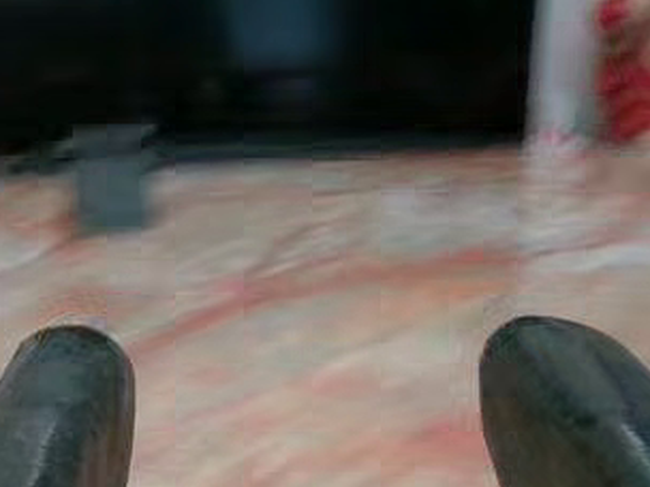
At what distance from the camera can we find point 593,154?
1.028 m

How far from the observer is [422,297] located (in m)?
0.585

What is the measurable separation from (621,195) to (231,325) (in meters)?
0.516

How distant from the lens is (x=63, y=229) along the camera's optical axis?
2.584 feet

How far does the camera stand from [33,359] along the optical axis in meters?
0.088

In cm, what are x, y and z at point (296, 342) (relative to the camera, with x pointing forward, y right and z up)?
(51.3, -1.8, -6.0)

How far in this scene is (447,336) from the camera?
516 mm

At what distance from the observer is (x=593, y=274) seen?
2.068 feet

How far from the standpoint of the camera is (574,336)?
0.317 feet

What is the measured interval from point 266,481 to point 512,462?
0.282 m

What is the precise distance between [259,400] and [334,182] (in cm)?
52.6

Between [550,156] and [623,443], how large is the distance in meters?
0.986

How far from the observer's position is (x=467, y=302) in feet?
1.883

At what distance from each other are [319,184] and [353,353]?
0.457 m

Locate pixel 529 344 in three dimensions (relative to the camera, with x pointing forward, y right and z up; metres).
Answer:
(0.096, 0.022, -0.011)

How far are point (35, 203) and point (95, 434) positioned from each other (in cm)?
83.9

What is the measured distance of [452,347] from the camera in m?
0.502

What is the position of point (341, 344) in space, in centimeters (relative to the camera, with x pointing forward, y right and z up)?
(50.8, 0.9, -6.1)

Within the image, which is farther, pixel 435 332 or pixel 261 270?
pixel 261 270
